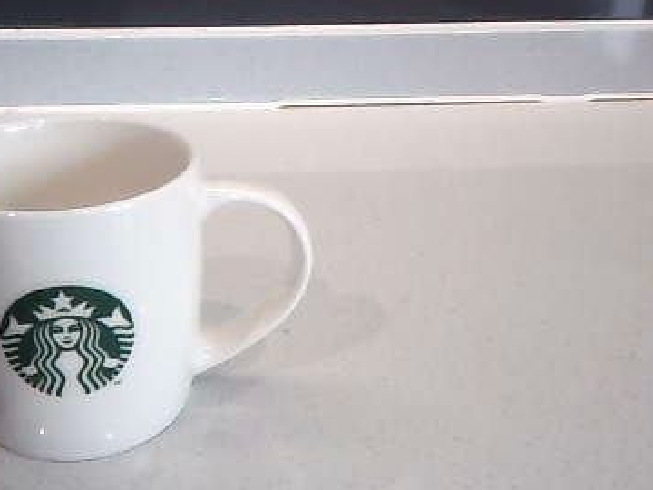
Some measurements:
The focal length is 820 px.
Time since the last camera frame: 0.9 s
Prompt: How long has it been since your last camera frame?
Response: 0.9 s

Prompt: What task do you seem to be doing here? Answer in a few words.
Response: Possibly approaching a mug to grasp it

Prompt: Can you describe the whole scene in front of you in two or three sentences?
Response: A white mug with a round green and white logo stands on a pale, lightly speckled countertop, partly cut off by the left edge of the view. Its handle points to the right, where the surface is clear. A light grey strip with white edges runs along the back, with a dark area above it.

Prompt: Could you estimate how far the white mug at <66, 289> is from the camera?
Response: Approximately 23 centimeters.

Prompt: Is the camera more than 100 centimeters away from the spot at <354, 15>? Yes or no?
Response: No.

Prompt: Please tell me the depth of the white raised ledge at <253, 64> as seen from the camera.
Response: Approximately 58 centimeters.

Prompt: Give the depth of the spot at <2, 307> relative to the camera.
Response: Approximately 23 centimeters.

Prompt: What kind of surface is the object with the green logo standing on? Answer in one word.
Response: Countertop

